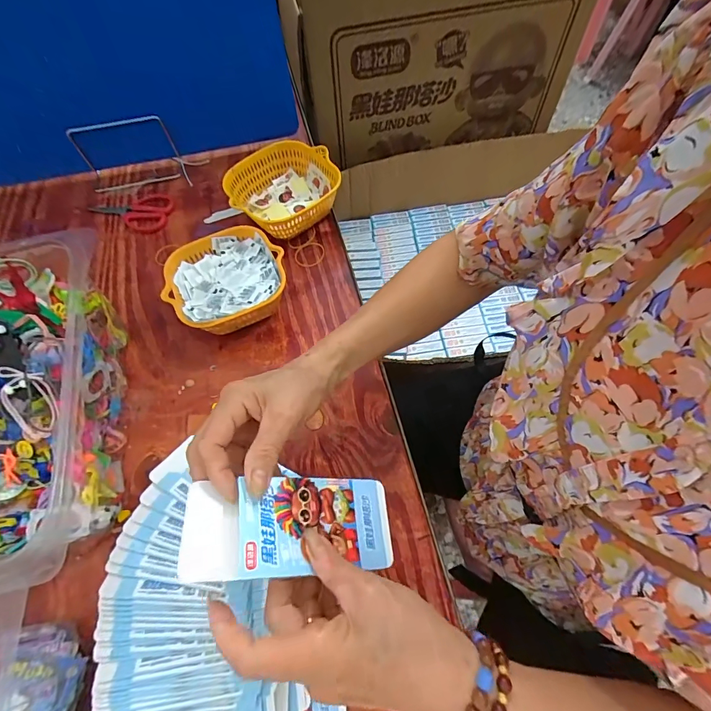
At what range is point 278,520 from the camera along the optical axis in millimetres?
254

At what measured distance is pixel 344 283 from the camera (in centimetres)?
51.6

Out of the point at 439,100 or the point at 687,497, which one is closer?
the point at 687,497

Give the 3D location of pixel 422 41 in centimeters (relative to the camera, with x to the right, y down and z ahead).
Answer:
(11.7, -55.2, 64.8)

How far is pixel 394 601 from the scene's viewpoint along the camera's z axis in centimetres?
21.8

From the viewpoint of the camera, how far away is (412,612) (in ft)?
0.71

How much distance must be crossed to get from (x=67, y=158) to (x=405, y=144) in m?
0.64

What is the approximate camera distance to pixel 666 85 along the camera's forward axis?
0.583 feet

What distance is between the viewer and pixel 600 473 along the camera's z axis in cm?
23.3

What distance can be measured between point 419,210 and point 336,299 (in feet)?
1.63

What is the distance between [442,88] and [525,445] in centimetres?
74.6

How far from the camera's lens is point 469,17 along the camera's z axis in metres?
0.64

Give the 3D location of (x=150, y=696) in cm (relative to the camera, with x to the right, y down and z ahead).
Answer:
(-16.4, 27.3, 29.5)

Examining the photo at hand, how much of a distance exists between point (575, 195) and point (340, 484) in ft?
0.86

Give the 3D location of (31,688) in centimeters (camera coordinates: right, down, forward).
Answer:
(-26.1, 26.9, 29.7)

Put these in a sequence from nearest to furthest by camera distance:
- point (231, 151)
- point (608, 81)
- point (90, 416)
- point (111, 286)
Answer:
point (90, 416) → point (111, 286) → point (231, 151) → point (608, 81)

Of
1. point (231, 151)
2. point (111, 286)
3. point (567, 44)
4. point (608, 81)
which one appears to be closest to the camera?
point (111, 286)

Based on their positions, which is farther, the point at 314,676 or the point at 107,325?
the point at 107,325

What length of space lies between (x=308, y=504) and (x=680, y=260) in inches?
10.49

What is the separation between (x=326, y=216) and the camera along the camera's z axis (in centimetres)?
56.5

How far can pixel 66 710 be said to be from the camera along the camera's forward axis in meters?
0.29

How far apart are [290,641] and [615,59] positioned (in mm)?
2450

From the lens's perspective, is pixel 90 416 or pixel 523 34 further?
pixel 523 34
